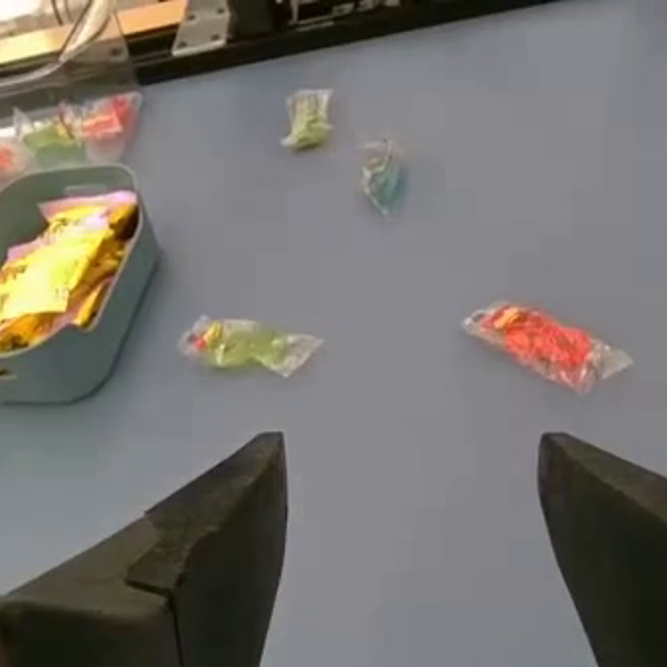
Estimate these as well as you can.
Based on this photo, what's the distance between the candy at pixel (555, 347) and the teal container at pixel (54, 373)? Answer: roughly 26.5 centimeters
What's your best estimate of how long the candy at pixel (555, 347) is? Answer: roughly 7.6 centimeters
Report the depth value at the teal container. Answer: roughly 34.7 centimeters
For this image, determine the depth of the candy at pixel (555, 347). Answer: roughly 32.2 centimeters
